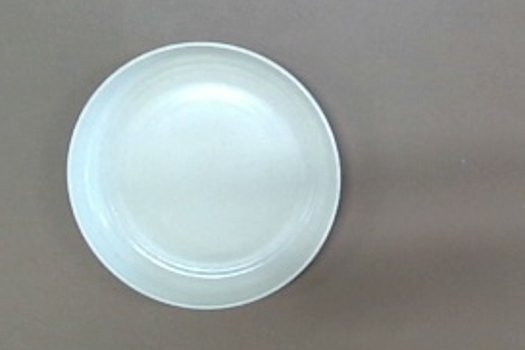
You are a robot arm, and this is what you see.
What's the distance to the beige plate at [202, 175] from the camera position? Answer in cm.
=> 56.1cm
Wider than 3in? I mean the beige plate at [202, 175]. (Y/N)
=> Y
